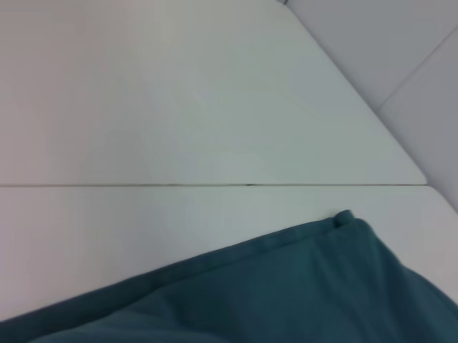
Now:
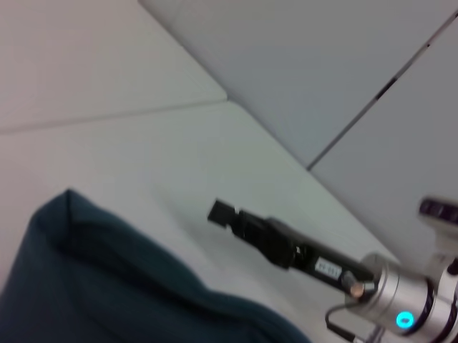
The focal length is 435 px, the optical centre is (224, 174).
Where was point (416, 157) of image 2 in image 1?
out of view
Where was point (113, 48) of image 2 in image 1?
[333, 125]
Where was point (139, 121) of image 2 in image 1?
[355, 191]
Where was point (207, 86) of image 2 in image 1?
[409, 169]
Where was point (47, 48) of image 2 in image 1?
[288, 119]
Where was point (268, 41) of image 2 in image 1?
out of view
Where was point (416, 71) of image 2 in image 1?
out of view
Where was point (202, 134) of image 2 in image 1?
[407, 214]
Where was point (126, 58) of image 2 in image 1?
[343, 134]
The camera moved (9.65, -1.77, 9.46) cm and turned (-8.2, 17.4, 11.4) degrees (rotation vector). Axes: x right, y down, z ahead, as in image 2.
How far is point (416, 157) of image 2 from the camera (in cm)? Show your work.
In image 1: out of view, so can't triangulate
Estimated depth: about 65.9 cm
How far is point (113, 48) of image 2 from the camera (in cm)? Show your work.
In image 1: (333, 125)
Lens distortion: small
With the camera's turn undone = (333, 125) rotated by (8.2, -17.4, -11.4) degrees = (182, 55)
Disparity in x = 182 - 113 = 69 px
Pixels from centre = 182 - 224 = -42 px
Depth = (focal length * move right - pixels from centre * move ahead) / disparity = (435 * 9.65 - (-42) * 9.46) / 69 = (4197.75 - (-397.32)) / 69 = 4595.07 / 69 = 66.6 cm
